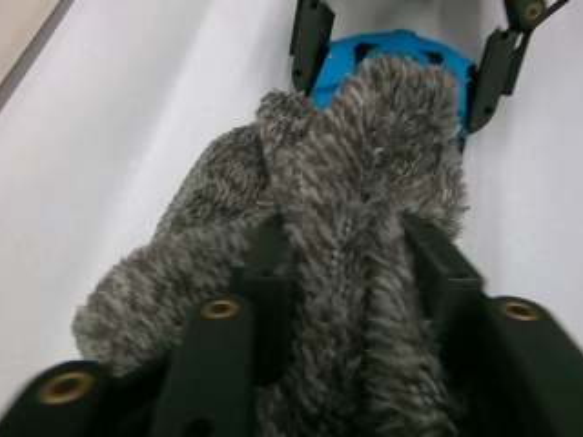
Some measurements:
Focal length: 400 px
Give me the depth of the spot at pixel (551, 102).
6.9 inches

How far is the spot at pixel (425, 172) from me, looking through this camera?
4.2 inches

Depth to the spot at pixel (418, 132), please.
4.1 inches

